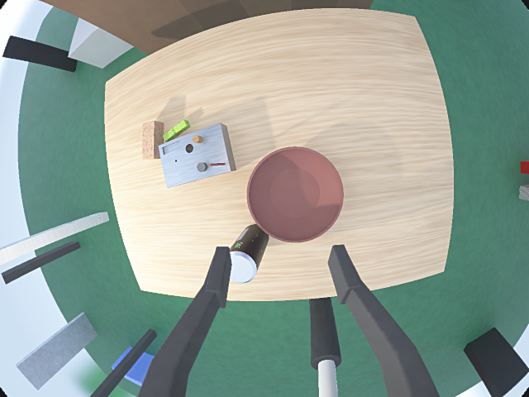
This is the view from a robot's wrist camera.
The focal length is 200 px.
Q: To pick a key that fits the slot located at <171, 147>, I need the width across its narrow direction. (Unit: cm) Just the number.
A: 1.6
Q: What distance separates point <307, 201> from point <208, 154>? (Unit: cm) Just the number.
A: 19.8
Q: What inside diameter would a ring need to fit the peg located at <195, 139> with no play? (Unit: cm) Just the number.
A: 1.4
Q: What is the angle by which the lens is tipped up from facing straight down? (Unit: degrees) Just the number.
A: 14
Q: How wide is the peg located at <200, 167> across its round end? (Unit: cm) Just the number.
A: 1.7
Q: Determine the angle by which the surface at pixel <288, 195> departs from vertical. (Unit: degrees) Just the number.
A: 90
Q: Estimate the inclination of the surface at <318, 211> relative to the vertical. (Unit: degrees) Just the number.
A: 58
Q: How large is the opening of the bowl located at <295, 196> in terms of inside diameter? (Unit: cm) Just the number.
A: 15.6
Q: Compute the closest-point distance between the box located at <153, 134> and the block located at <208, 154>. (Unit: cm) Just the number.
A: 1.1
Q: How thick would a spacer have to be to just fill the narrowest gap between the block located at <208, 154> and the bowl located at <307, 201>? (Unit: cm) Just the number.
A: 3.8
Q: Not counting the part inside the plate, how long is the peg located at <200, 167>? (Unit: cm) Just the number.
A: 1.1
